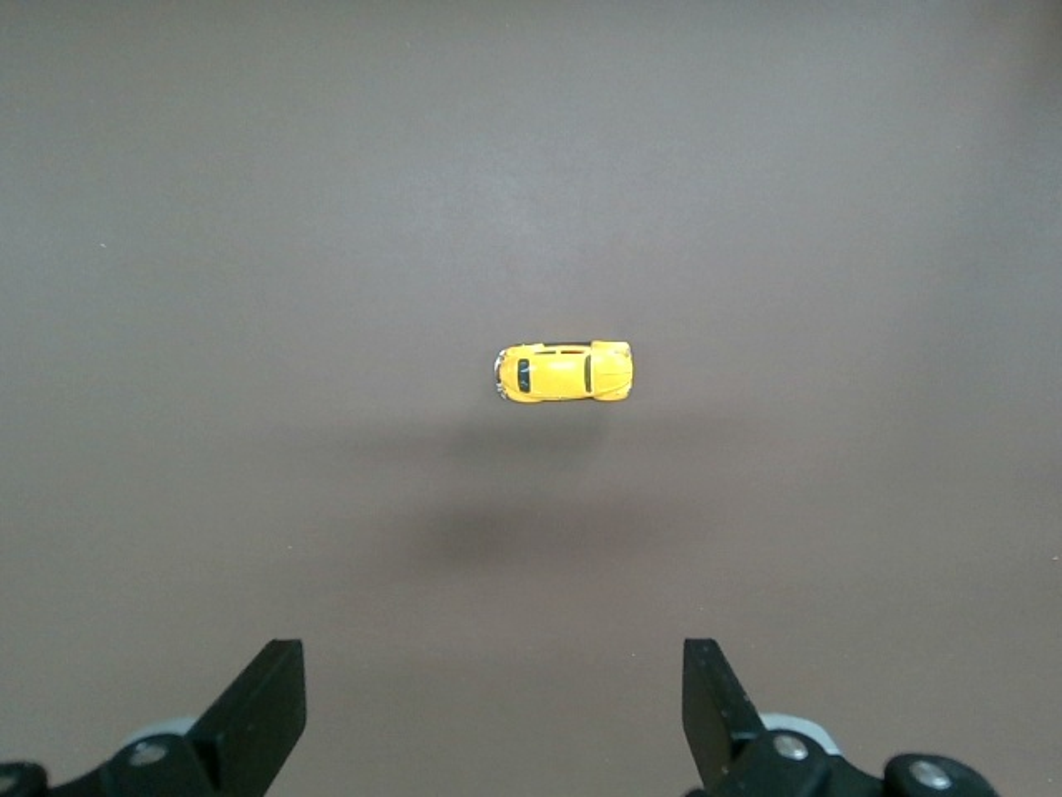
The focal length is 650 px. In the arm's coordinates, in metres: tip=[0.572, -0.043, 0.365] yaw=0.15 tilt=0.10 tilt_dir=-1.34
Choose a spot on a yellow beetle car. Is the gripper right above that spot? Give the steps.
Yellow beetle car: pixel (533, 372)
Going straight down, the gripper lands at: (519, 401)
Error right in the image ≈ 0.012 m
Error up in the image ≈ 0.025 m
Image right, in the arm's axes = (cos(yaw), sin(yaw)) = (cos(0.15), sin(0.15)) = (0.989, 0.149)
Image up, in the arm's axes = (-sin(yaw), cos(yaw)) = (-0.149, 0.989)
Move = error right · image right + error up · image up = 0.012 · (0.989, 0.149) + 0.025 · (-0.149, 0.989) = (0.008, 0.027) m
Goal = tip + move = (0.572, -0.043) + (0.008, 0.027) = (0.580, -0.016) m
Distance to move = √(0.008² + 0.027²) = 0.028 m
Lined up (within 0.02 m)? 0.028 ≥ 0.02, so no
